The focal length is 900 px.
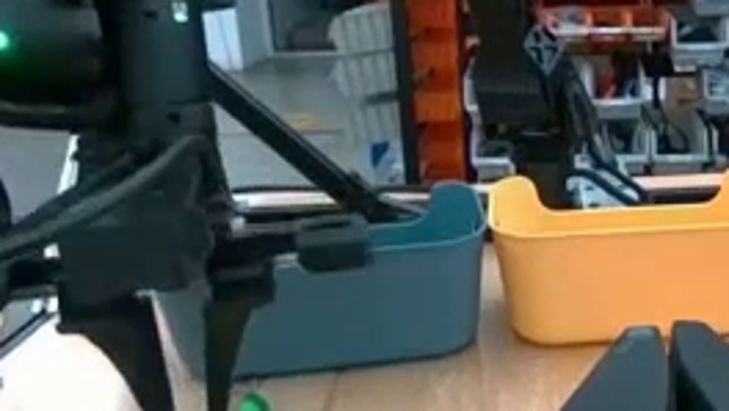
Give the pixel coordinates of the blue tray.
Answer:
[357, 282]

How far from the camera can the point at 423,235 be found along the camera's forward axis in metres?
0.645

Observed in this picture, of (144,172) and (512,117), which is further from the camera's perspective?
(512,117)

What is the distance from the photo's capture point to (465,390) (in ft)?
1.696

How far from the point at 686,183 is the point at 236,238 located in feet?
1.649

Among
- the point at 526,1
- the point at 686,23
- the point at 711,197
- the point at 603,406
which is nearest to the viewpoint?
the point at 603,406

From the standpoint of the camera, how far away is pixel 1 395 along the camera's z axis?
59.7cm

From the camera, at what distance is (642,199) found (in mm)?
749

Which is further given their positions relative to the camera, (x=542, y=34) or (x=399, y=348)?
(x=542, y=34)

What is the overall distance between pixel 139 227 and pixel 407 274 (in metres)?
0.199

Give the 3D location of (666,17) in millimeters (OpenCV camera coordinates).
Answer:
(777, -488, 2204)

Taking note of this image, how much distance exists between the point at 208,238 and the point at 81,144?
0.072 metres

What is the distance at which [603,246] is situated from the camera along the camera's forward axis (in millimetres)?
518

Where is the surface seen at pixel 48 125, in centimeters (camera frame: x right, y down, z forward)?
(-11.9, -3.1, 38.5)

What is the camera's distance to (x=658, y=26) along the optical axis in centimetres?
222.0

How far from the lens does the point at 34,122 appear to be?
1.248ft

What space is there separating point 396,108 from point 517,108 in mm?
2221

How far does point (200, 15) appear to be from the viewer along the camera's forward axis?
420 mm
